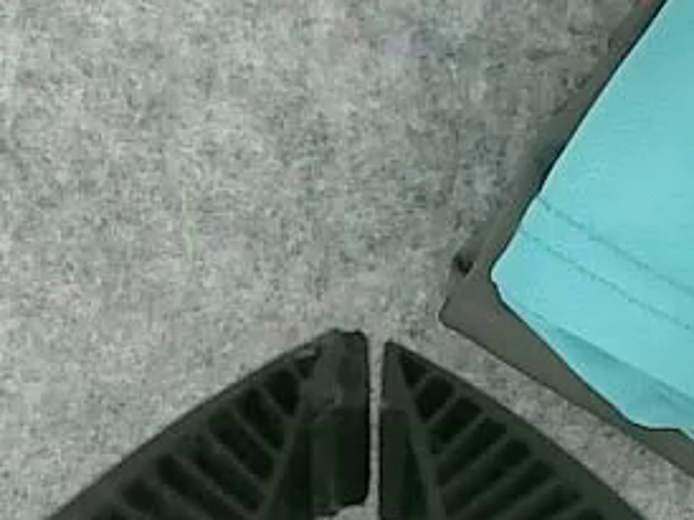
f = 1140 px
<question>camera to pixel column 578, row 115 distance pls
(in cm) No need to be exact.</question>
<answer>Maybe 23 cm.</answer>
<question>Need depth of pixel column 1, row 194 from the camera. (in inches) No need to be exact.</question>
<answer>Pixel column 1, row 194 sits about 10 in away.</answer>
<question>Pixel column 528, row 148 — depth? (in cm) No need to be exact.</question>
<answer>25 cm from the camera.</answer>
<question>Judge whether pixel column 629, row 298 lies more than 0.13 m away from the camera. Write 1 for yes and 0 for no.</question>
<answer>1</answer>
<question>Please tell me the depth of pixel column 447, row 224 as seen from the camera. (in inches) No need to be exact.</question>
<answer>It's 10 in away.</answer>
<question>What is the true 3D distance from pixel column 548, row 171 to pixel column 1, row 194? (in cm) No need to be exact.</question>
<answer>~12 cm</answer>
